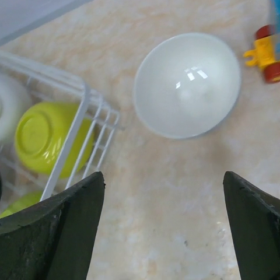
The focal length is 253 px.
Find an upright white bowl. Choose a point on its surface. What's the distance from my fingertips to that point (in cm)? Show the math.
Where the fingertips would meet: pixel (163, 176), depth ≈ 14.9 cm
Upright white bowl: pixel (186, 85), depth ≈ 32.2 cm
Forward = object depth - fingertip depth = 32.2 - 14.9 = 17.3 cm
Right of the fingertips ≈ 2.5 cm
Down from the fingertips ≈ -9.2 cm
Total distance = √(forward² + right² + down²) = √(17.3² + 2.5² + (-9.2)²) = 19.8 cm
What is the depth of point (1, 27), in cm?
47.5
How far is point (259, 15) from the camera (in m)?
0.32
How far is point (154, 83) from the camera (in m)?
0.30
